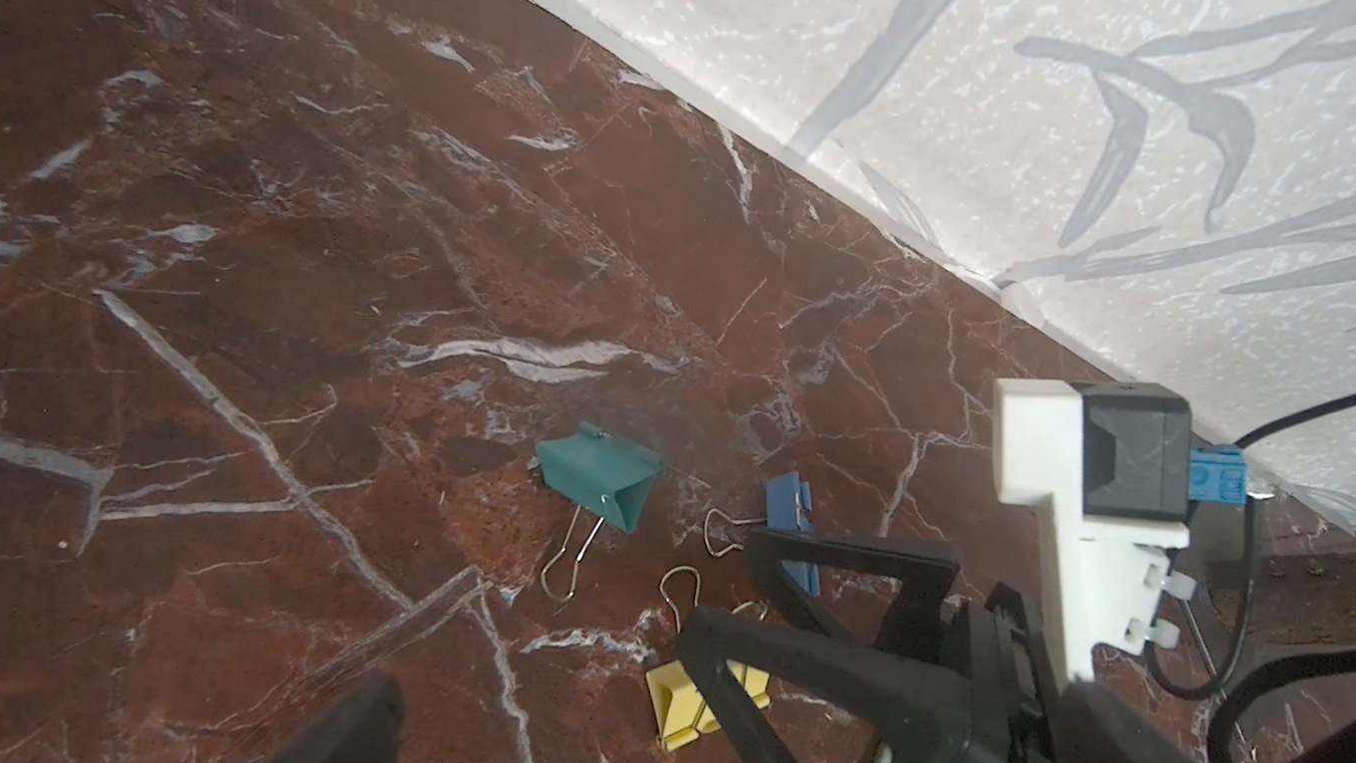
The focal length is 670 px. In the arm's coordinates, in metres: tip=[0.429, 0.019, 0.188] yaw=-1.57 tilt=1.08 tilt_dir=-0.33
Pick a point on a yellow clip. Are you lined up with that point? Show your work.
Yellow clip: at (675, 709)
Going straight down, the gripper lands at: (452, 738)
Offset right in the picture: about 0.079 m
Offset up in the picture: about 0.010 m
Picture right, in the arm's axes = (cos(yaw), sin(yaw)) = (cos(-1.57), sin(-1.57)) = (0.001, -1.000)
Picture up, in the arm's axes = (-sin(yaw), cos(yaw)) = (1.000, 0.001)
Move = offset right * picture right + offset up * picture up = 0.079 * (0.001, -1.000) + 0.010 * (1.000, 0.001) = (0.010, -0.079) m
Goal = tip + move = (0.429, 0.019) + (0.010, -0.079) = (0.439, -0.060) m
Length of the move = sqrt(0.010^2 + (-0.079)^2) = 0.080 m
Lined up (within 0.02 m)? 0.080 >= 0.02, so no
